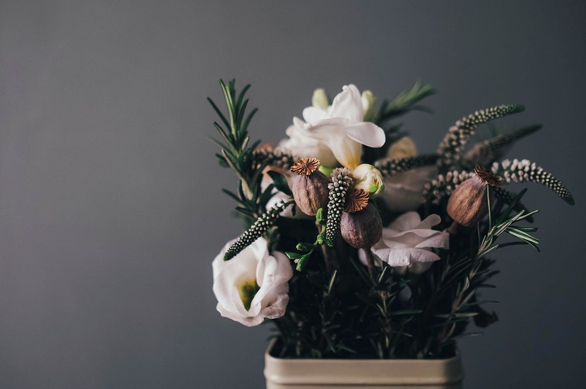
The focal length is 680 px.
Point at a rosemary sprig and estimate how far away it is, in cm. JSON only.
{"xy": [240, 152], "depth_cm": 44.1}
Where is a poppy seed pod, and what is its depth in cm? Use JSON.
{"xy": [472, 198], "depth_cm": 41.2}
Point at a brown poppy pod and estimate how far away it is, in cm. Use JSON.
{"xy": [361, 227], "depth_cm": 39.2}
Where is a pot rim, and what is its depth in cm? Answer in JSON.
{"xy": [361, 371], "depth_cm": 44.6}
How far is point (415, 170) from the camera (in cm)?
47.6
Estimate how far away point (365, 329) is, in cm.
46.4
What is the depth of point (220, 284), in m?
0.43
